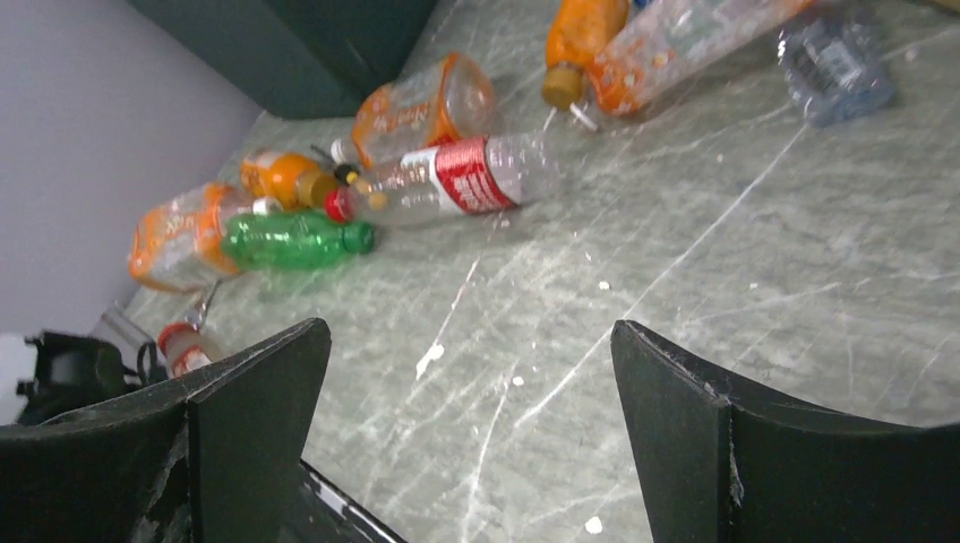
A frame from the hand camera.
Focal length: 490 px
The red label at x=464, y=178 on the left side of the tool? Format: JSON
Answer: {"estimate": true}
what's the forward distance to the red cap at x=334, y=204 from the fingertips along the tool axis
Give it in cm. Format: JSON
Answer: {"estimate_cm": 26.7}
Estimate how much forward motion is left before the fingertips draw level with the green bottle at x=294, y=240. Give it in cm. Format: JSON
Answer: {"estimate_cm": 25.1}
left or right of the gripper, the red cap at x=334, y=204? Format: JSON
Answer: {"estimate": "left"}
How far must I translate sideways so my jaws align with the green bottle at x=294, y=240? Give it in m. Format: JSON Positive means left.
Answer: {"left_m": 0.187}
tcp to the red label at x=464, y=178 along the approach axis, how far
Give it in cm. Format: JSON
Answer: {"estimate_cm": 22.9}
